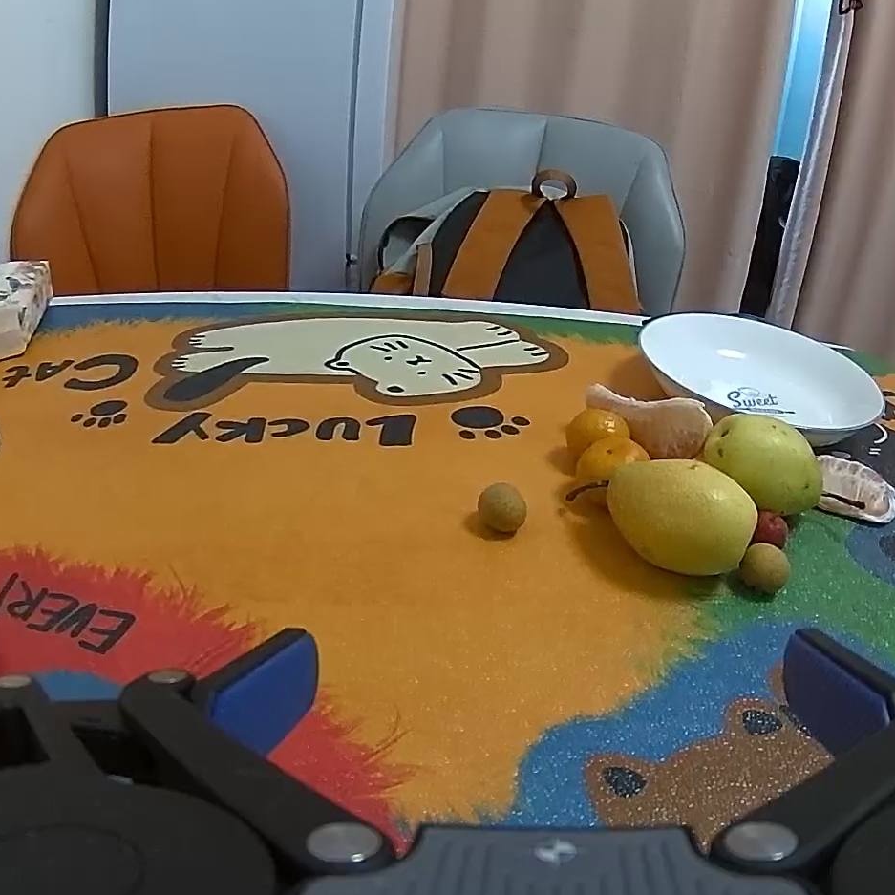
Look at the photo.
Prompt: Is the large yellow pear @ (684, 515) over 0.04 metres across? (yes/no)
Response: Yes.

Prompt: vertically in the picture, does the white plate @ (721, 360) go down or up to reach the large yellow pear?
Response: down

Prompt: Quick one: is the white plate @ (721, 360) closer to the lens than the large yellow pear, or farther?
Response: farther

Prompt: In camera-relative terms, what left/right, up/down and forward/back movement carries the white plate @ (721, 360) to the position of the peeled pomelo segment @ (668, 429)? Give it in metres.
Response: left 0.08; down 0.07; back 0.17

